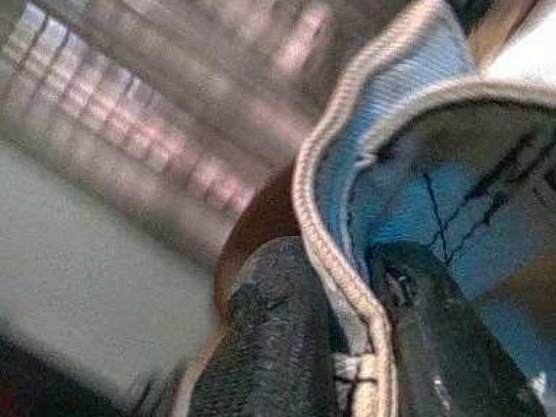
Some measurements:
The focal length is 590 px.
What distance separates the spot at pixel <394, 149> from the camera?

0.081 m

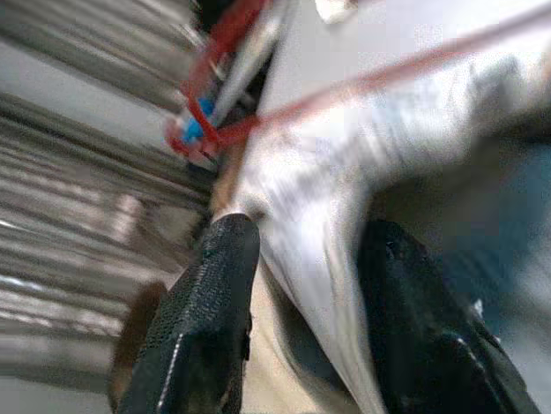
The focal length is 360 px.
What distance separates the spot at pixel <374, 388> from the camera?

0.065 m

